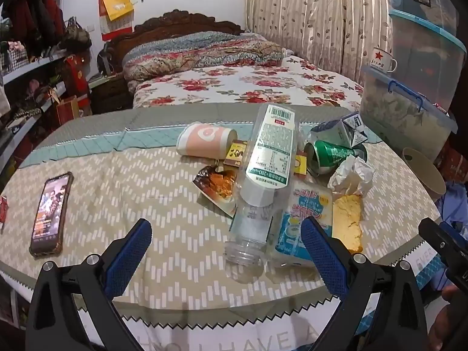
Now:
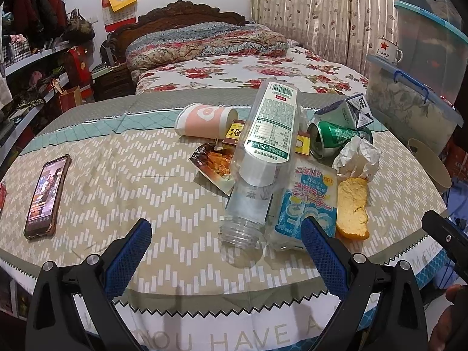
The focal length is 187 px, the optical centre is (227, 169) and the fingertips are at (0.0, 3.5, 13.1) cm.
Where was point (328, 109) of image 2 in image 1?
[324, 127]
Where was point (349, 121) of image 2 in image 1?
[344, 140]
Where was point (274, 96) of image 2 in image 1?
[273, 120]
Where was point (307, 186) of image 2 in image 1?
[304, 207]
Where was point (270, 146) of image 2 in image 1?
[270, 172]
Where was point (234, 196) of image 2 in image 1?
[237, 218]
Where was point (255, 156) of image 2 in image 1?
[256, 182]
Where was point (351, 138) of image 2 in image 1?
[346, 157]
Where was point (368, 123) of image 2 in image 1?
[362, 141]
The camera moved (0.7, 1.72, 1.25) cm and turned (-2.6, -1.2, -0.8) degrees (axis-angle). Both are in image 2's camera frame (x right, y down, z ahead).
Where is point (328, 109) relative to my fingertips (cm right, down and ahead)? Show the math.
Same point in image 1: (324, 127)
Lens distortion: too large to triangulate
Estimated depth ≈ 26.9 cm
Right of the camera ≈ 16.8 cm
Down from the camera ≈ -10.2 cm
From the fingertips = (right, down, depth) − fingertips = (16.8, -10.2, 26.9) − (0.0, 3.5, 13.1) = (16.8, -13.7, 13.8) cm
If I closed now, would that point be between the fingertips? no
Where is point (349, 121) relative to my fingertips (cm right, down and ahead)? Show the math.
Same point in image 1: (344, 140)
Lens distortion: too large to triangulate
Estimated depth ≈ 22.0 cm
Right of the camera ≈ 17.4 cm
Down from the camera ≈ -7.0 cm
From the fingertips = (right, down, depth) − fingertips = (17.4, -7.0, 22.0) − (0.0, 3.5, 13.1) = (17.4, -10.5, 8.9) cm
If I closed now, would that point be between the fingertips? no
